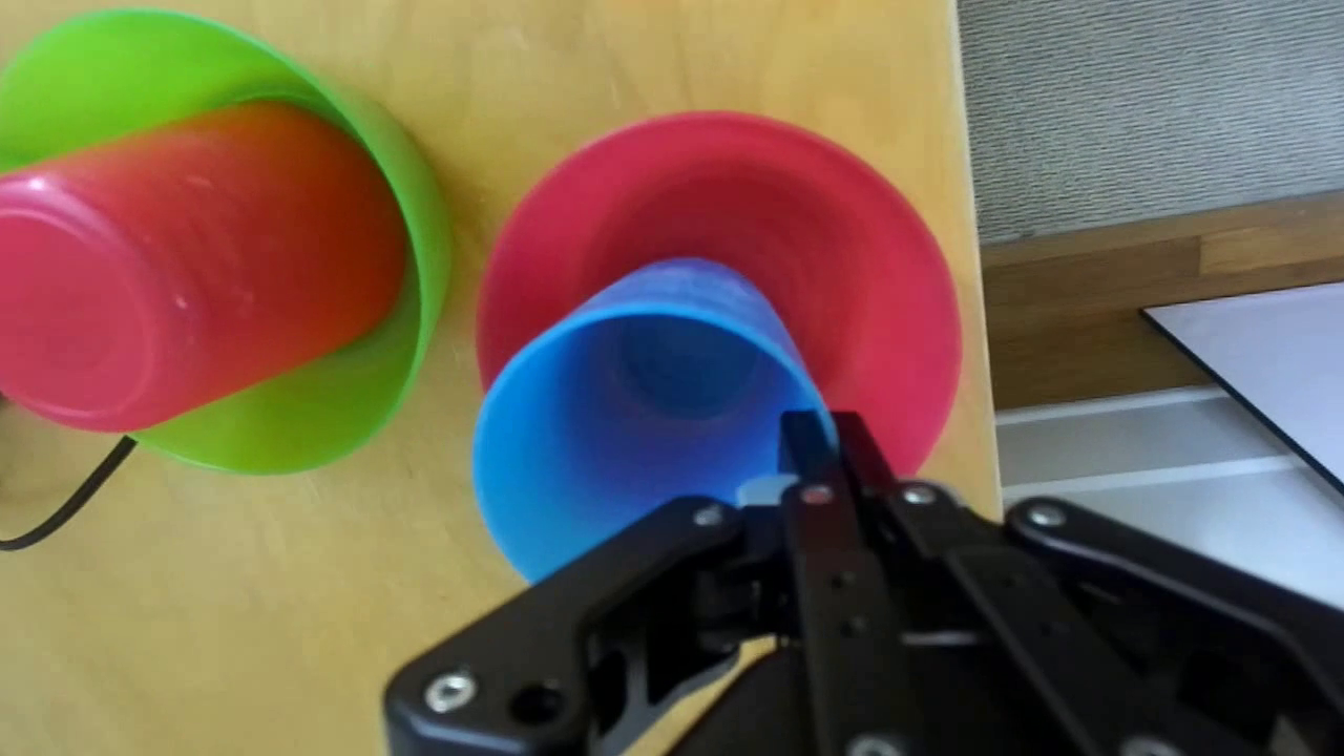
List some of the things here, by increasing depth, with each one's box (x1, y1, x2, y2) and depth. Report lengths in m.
- red plastic cup: [0, 103, 406, 432], 0.152 m
- green plastic bowl: [0, 9, 450, 474], 0.188 m
- red plastic bowl: [477, 112, 961, 475], 0.208 m

